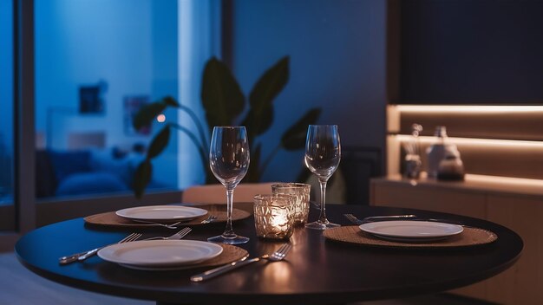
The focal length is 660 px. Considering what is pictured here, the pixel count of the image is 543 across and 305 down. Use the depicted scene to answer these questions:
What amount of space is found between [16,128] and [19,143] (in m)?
0.10

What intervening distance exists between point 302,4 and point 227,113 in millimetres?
954

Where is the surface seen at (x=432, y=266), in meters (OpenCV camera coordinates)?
(0.28, 0.20, 1.13)

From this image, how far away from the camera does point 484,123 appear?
11.3ft

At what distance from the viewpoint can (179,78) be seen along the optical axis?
5.07 metres

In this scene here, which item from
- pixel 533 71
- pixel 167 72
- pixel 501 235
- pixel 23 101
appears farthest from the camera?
pixel 167 72

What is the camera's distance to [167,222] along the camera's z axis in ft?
5.11

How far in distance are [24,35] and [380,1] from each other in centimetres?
227

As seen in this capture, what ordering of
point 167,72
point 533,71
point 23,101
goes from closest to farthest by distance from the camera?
1. point 533,71
2. point 23,101
3. point 167,72

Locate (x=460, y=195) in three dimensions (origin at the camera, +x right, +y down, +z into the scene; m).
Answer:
(0.88, 0.20, 3.07)

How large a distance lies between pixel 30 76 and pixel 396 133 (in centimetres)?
237

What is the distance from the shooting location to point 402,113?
3777mm

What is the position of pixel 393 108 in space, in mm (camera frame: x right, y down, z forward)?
(674, -242, 3639)

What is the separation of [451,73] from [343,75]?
88 centimetres

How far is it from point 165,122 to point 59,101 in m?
0.84

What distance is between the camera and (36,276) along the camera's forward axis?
3.63m

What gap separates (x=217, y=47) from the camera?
5254mm

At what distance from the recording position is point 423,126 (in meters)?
3.72

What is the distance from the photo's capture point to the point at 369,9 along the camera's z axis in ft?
13.6

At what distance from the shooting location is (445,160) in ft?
10.9

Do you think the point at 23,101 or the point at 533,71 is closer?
the point at 533,71

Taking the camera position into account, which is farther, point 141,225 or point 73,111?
point 73,111
